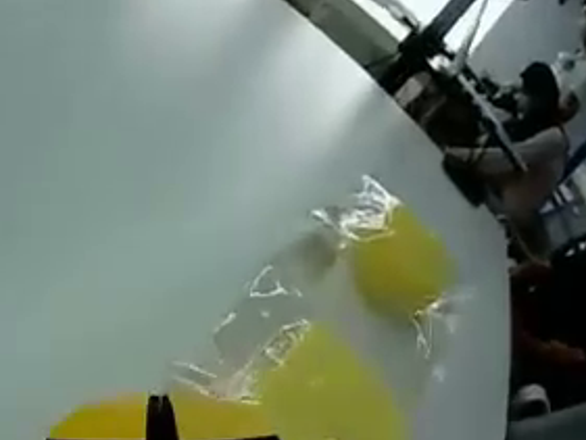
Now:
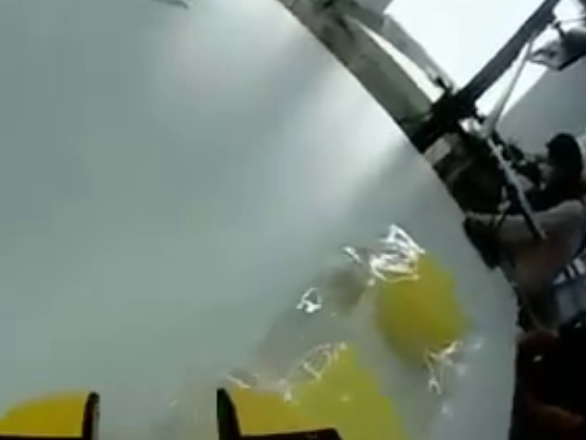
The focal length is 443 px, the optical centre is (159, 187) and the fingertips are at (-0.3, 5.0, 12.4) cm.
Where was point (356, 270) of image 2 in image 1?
[326, 234]
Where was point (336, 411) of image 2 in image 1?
[302, 399]
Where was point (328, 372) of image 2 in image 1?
[293, 356]
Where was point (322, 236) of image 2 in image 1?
[295, 191]
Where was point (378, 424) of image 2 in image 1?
[354, 402]
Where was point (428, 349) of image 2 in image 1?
[412, 307]
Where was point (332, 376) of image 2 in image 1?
[297, 360]
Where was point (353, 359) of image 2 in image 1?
[323, 336]
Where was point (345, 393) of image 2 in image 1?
[313, 376]
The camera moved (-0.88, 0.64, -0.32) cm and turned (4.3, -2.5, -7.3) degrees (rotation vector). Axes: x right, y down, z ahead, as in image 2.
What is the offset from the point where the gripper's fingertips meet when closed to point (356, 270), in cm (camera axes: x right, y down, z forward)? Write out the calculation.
Match in image 1: (326, 234)
Lens distortion: too large to triangulate
Depth by eye ≈ 29.2 cm
Right of the camera ≈ 14.2 cm
Down from the camera ≈ 6.0 cm
From the fingertips = (right, down, depth) - fingertips = (14.2, 6.0, 29.2) - (-0.3, 5.0, 12.4) = (14.5, 1.0, 16.8) cm
Is that point where the fingertips would close? no
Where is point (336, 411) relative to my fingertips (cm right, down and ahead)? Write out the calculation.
Match in image 1: (302, 399)
Lens distortion: too large to triangulate
Depth by eye ≈ 13.8 cm
Right of the camera ≈ 6.5 cm
Down from the camera ≈ 8.2 cm
From the fingertips = (right, down, depth) - fingertips = (6.5, 8.2, 13.8) - (-0.3, 5.0, 12.4) = (6.8, 3.2, 1.4) cm
Is that point where the fingertips would close? no
